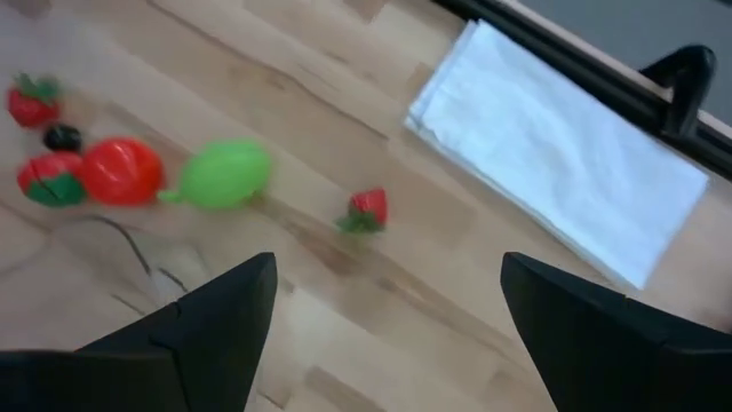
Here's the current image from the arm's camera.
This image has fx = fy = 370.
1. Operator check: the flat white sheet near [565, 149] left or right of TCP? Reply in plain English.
To bring the tool in line with the flat white sheet, nudge it right.
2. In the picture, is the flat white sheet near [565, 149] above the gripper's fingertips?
Yes.
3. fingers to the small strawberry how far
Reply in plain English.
The small strawberry is located 17.0 cm from the end effector's fingertips.
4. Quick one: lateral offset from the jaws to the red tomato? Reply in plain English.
The sideways correction needed to align the end effector with the red tomato is 18.9 cm left.
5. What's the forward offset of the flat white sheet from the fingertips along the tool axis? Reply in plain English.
In the pointing direction, the distance still to close between the jaws and the flat white sheet is 21.3 cm.
